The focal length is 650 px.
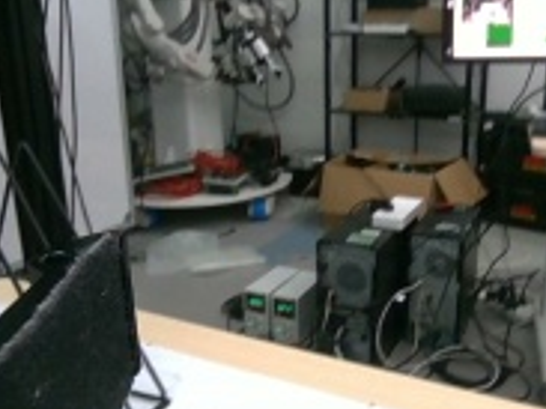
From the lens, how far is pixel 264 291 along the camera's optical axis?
1904 mm

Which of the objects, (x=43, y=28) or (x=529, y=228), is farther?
(x=529, y=228)

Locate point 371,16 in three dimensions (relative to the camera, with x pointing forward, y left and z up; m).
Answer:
(3.220, -0.493, 0.926)

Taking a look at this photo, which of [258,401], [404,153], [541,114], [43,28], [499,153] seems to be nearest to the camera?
[258,401]

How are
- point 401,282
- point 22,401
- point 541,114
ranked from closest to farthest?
point 22,401
point 541,114
point 401,282

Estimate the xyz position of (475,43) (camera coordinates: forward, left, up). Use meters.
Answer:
(1.651, -0.525, 0.415)

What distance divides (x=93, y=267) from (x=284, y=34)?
11.247 feet

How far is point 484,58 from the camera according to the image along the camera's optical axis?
1.654 meters

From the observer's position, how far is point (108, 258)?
9.7cm

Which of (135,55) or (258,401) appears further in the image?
(135,55)

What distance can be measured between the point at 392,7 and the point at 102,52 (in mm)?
1456

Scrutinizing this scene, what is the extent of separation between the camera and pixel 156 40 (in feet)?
9.011

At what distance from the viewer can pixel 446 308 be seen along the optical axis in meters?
1.772

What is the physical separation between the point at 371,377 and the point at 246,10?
2.855m

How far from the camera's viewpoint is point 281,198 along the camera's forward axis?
3385 millimetres

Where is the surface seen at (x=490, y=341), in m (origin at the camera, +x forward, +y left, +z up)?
(1.831, -0.638, -0.401)

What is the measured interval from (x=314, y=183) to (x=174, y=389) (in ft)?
9.466

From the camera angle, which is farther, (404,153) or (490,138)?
(404,153)

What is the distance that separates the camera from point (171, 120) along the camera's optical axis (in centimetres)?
313.3

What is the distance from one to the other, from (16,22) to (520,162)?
213.1 cm

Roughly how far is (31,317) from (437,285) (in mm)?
1772

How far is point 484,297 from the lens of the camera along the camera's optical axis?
208.5 centimetres

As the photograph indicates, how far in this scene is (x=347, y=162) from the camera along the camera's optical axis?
292.5cm
